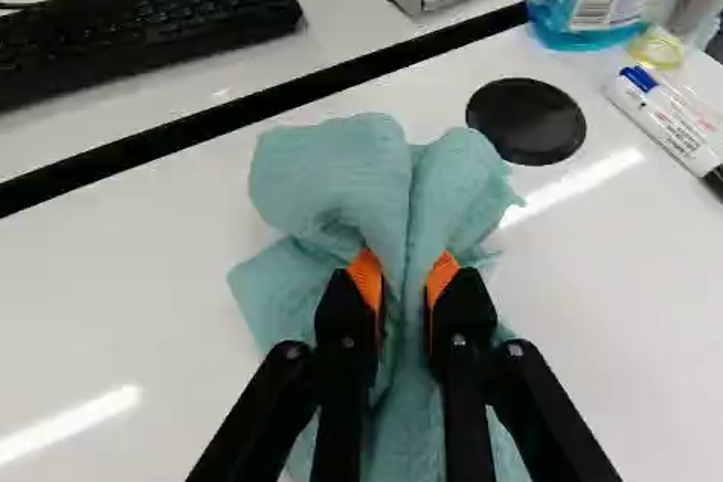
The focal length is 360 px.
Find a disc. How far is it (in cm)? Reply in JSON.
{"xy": [526, 119], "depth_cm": 27.7}
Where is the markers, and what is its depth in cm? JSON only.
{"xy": [678, 133], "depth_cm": 25.0}
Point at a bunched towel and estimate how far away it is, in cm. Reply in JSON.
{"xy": [339, 180], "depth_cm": 15.9}
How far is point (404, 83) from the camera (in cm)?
30.3
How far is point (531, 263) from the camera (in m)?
0.218
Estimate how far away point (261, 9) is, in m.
0.307
